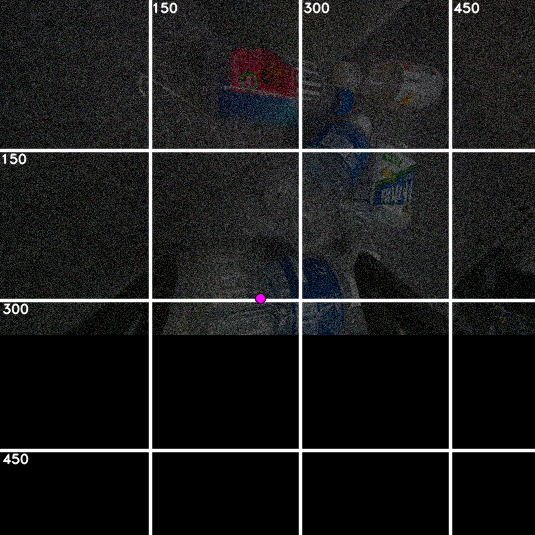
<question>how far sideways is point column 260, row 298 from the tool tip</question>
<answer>left: 0.4 centimeters</answer>
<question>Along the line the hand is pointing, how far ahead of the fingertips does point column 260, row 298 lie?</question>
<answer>roughly 1.6 centimeters</answer>
